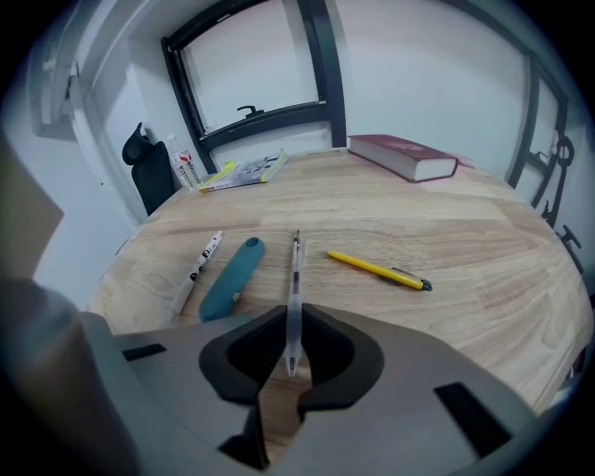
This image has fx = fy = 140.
point (286, 189) rearward offset from point (186, 286)	143 mm.
closer to camera (point (285, 174) vs the teal utility knife located at (229, 278))	The teal utility knife located at (229, 278).
point (255, 160) distance from viewpoint	483 mm.
point (247, 221) depth from viewpoint	225 mm.
